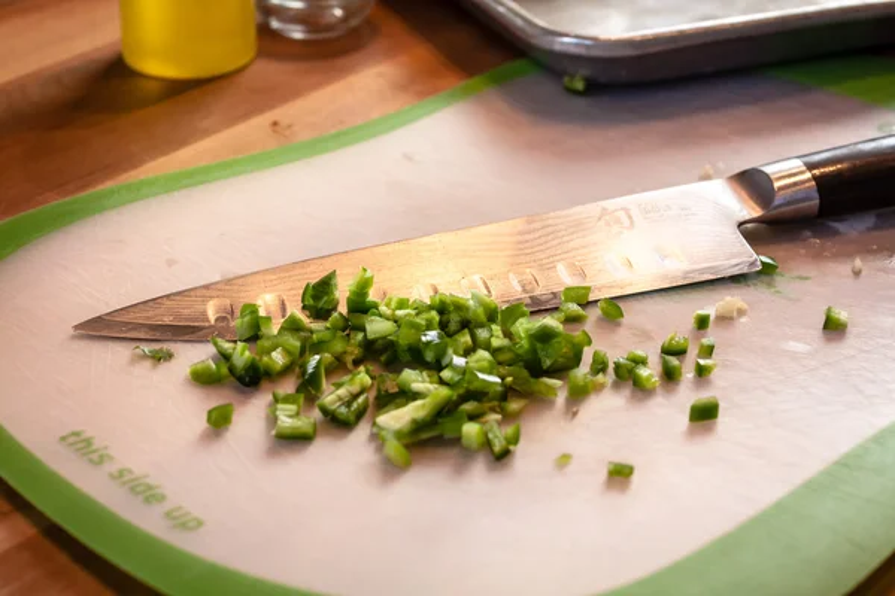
Q: distance camera the chopped green pepper near <413, 414>
1) 40.7 cm 2) 23.4 cm
A: 1) 40.7 cm
Q: Please report the distance between the lens and the spot at <762, 429>.
1) 23.8 cm 2) 42.0 cm
A: 2) 42.0 cm
Q: distance from camera to the spot at <588, 477>?
1) 40.3 cm 2) 106.5 cm 3) 65.5 cm
A: 1) 40.3 cm
Q: I'd like the distance from the camera to the spot at <41, 315>.
1) 31.7 cm 2) 45.0 cm
A: 2) 45.0 cm
Q: From this vantage point, how far off is the spot at <446, 400>?
1) 40.9 cm 2) 71.4 cm
A: 1) 40.9 cm
Q: How far from the chopped green pepper near <413, 414> is the spot at <41, 315>?
1) 6.2 cm 2) 12.2 cm
A: 2) 12.2 cm
